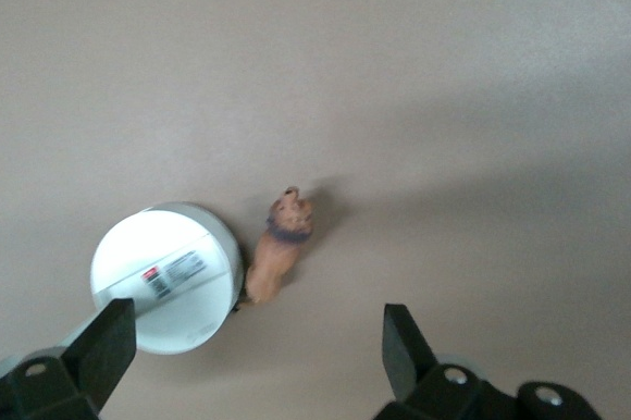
is the gripper right of the white round container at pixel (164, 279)
1) No
2) Yes
Answer: 2
What's the sideways correction so the jaws line up with the lion statue?
Answer: right: 0.6cm
Can you tell how far the white round container is from the camera?
1) 33.8cm
2) 17.4cm
Answer: 1
